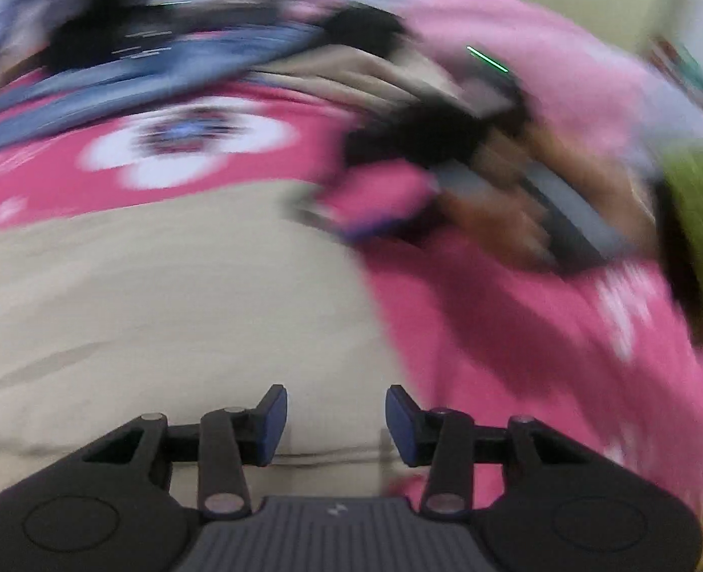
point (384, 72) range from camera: 432 millimeters
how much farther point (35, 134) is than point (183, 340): 175 millimeters
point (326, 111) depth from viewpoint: 411 millimeters
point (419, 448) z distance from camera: 96 millimeters
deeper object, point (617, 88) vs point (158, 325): point (617, 88)
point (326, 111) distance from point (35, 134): 429 millimeters
